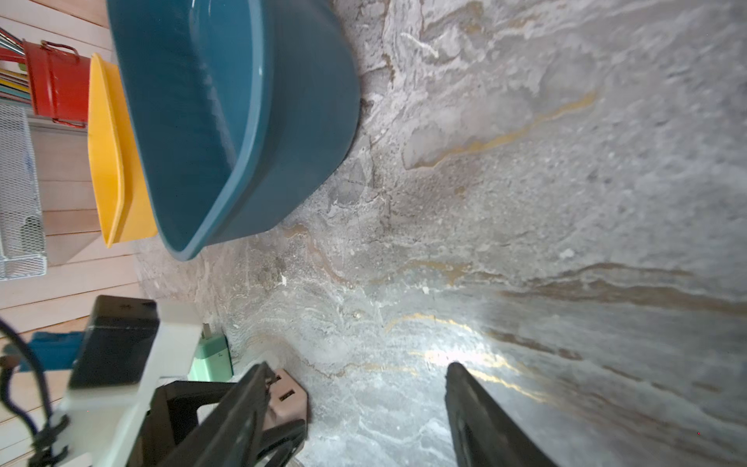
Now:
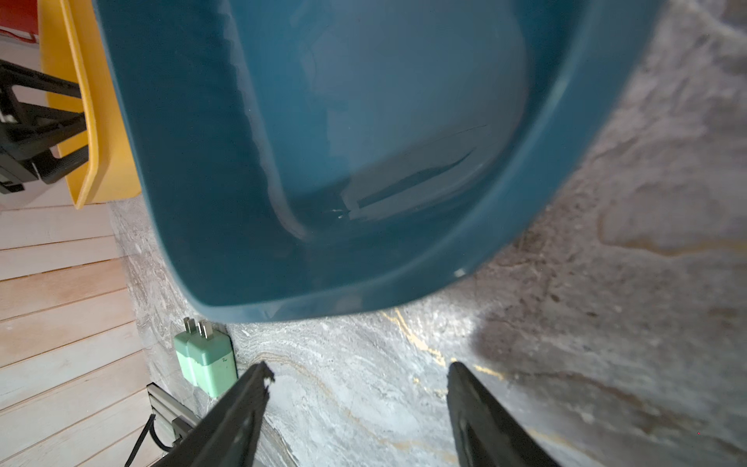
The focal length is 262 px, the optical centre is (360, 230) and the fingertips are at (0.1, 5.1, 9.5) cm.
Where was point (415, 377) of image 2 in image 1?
[340, 307]
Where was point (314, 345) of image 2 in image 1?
[280, 313]
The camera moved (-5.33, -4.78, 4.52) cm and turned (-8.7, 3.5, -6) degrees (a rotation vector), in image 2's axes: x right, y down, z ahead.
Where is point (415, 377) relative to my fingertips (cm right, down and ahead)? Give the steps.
In image 1: (340, 307)
Lens distortion: small
With the camera's turn undone = (340, 307) rotated by (8.7, -3.5, 6) degrees = (319, 263)
Shift in y = 263 - 377 = -114 px
Pixels from centre = 263 - 230 = 33 px
Depth = (focal length · move down - pixels from centre · move ahead) / shift = (262 · (-4.78) - 33 · 4.52) / (-114) = (-1252.36 - 149.16) / (-114) = -1401.52 / (-114) = 12.3 cm
Right of the camera ≈ 2.6 cm
Down from the camera ≈ 6.4 cm
Offset = (right, down, depth) - fingertips = (2.6, 6.4, 12.3) - (0.1, 5.1, 9.5) = (2.5, 1.3, 2.8) cm
Between the fingers? no
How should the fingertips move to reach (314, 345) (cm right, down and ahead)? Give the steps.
In image 1: (280, 313)
Lens distortion: small
With the camera's turn undone = (280, 313) rotated by (8.7, -3.5, 6) degrees = (259, 263)
Shift in y = 263 - 345 = -82 px
Pixels from centre = 263 - 230 = 33 px
Depth = (focal length · move down - pixels from centre · move ahead) / shift = (262 · (-4.78) - 33 · 4.52) / (-82) = (-1252.36 - 149.16) / (-82) = -1401.52 / (-82) = 17.1 cm
Right of the camera ≈ -3.0 cm
Down from the camera ≈ 7.0 cm
Offset = (right, down, depth) - fingertips = (-3.0, 7.0, 17.1) - (0.1, 5.1, 9.5) = (-3.1, 1.9, 7.6) cm
Between the fingers? no
